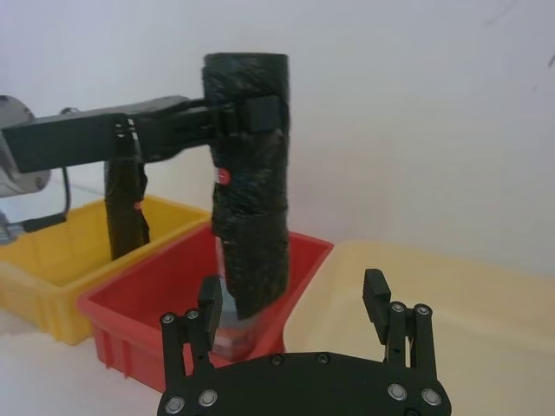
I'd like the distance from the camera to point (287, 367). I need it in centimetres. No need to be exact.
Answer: 11 cm
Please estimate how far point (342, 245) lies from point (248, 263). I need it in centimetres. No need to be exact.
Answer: 23 cm
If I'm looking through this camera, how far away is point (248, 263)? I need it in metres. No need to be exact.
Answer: 0.22 m
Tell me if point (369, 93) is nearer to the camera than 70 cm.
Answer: yes
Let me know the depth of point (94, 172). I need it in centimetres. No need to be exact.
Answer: 71 cm
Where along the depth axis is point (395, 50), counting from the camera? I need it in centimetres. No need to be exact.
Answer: 43 cm
